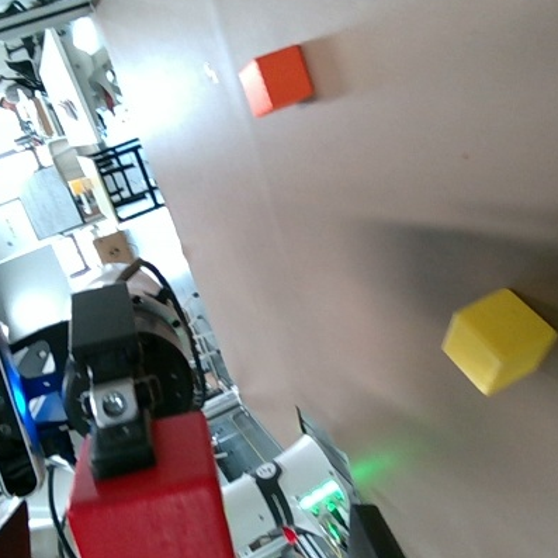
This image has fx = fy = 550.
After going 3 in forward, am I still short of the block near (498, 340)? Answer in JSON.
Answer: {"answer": true}
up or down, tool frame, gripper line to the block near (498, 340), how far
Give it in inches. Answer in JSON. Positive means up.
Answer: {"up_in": 0.8}
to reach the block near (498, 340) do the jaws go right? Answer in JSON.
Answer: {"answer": true}
